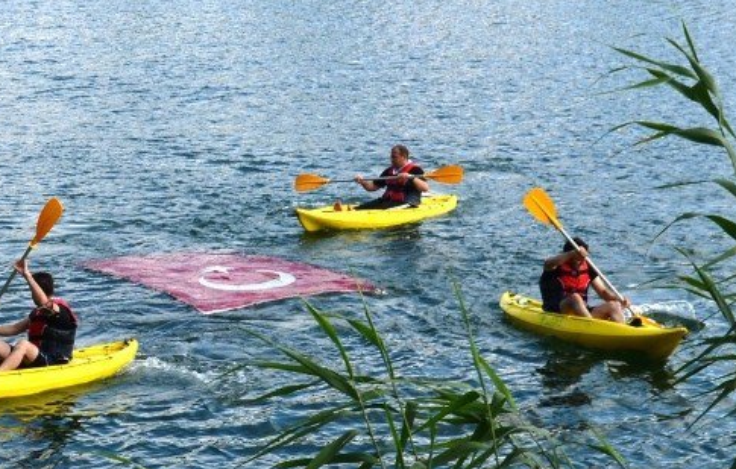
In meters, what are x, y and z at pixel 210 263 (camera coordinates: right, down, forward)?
(-1.84, 0.34, 18.61)

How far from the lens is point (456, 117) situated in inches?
1101

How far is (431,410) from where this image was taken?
9686mm

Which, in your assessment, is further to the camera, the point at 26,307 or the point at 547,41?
the point at 547,41

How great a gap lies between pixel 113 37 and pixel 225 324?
78.5 ft

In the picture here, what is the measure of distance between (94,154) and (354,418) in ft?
41.3

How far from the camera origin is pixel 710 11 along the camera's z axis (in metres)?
40.1

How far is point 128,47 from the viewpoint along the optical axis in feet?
120

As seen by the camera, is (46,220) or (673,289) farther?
(673,289)

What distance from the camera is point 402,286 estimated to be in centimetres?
1792

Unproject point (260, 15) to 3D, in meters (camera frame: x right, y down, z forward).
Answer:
(-2.79, -5.69, 41.33)

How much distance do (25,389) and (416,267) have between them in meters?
5.77

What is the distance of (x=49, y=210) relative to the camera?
14593mm

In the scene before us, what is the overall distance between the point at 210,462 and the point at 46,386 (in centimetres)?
229

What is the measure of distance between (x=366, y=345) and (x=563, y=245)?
14.8 feet

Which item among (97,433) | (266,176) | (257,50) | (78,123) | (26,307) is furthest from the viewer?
(257,50)

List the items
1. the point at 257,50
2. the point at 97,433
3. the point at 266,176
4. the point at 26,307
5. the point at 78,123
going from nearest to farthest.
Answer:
the point at 97,433, the point at 26,307, the point at 266,176, the point at 78,123, the point at 257,50

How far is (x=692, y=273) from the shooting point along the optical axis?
58.5 feet

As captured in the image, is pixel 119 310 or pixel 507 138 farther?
pixel 507 138

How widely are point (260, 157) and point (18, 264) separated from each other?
1055 cm

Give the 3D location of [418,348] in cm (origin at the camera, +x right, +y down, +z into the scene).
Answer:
(48, 111, 1578)

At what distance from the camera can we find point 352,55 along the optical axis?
35.0 meters

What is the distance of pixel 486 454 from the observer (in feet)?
25.9
